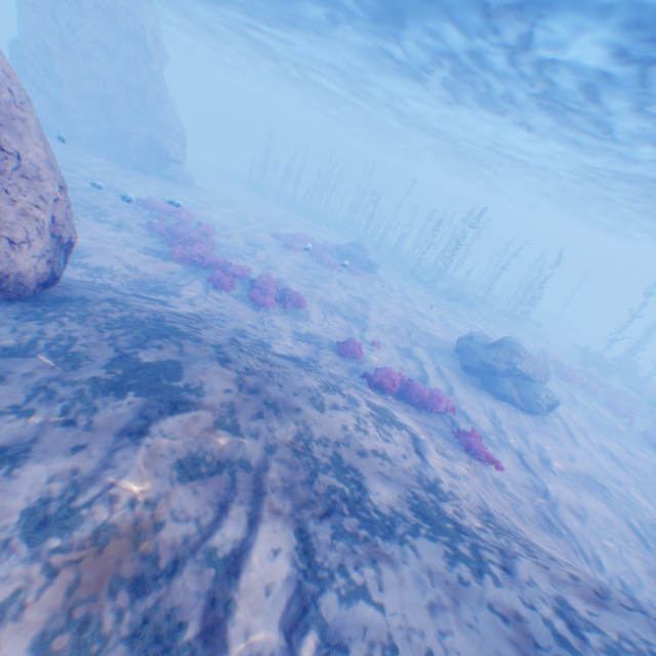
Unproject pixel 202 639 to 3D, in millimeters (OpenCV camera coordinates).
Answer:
(-1137, 2818, 2971)

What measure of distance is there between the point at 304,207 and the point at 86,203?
30967mm

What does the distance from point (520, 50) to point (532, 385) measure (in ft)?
46.1

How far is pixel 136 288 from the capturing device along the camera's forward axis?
35.7ft

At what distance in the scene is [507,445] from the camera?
1095 centimetres

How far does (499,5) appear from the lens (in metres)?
11.4

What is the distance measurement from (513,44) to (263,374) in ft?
53.9

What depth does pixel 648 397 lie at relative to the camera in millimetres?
26766

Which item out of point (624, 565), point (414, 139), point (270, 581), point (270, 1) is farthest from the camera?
point (414, 139)

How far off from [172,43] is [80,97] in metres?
33.0

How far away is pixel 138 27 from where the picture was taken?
24.3 meters

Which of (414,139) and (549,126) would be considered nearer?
(549,126)

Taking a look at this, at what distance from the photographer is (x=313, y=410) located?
6.45 metres

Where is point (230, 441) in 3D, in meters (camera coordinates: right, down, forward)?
(-1.41, 1.63, 4.71)

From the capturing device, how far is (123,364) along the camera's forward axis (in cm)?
521

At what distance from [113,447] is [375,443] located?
4.47m

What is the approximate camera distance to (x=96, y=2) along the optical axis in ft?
75.1

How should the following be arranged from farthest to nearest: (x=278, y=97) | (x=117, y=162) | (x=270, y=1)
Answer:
1. (x=278, y=97)
2. (x=117, y=162)
3. (x=270, y=1)

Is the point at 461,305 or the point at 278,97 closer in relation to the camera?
the point at 461,305

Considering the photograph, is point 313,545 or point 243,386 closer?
point 313,545

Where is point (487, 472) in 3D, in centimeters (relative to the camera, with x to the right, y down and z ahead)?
(424, 383, 873)

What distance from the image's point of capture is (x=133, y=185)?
73.1 ft

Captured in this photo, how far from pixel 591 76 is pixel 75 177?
25664mm
